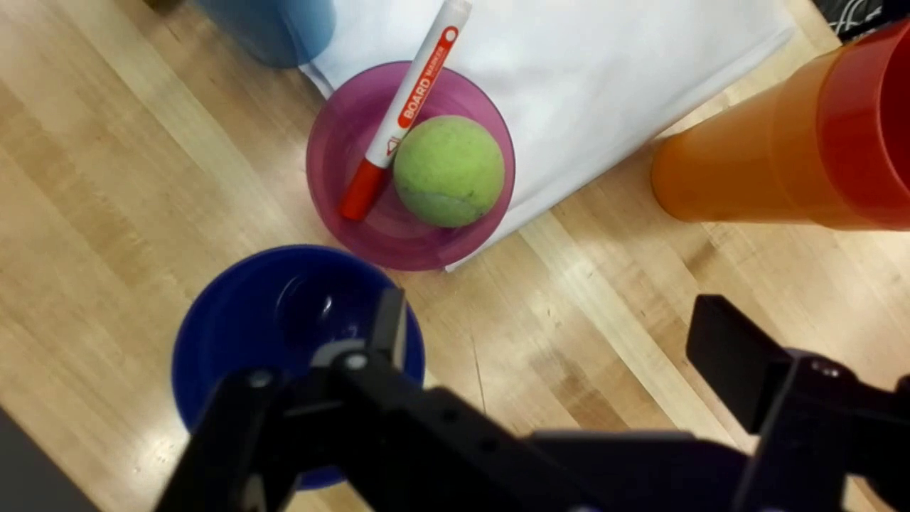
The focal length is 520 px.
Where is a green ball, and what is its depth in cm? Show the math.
Location: (450, 162)
Edge pixels: (410, 211), (488, 132)
Size in the image = √((488 − 410)² + (211 − 132)²) = 111 px
Actual size ≈ 6.2 cm
Distance from the camera = focal length × actual size ÷ size in the image = 520 × 6.2 ÷ 111 = 29.0 cm
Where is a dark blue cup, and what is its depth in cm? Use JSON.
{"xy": [282, 29], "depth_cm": 26.9}
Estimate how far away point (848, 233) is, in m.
0.396
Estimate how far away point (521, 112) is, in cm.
35.4
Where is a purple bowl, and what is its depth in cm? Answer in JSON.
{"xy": [393, 240], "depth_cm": 31.3}
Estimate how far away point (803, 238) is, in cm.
39.0
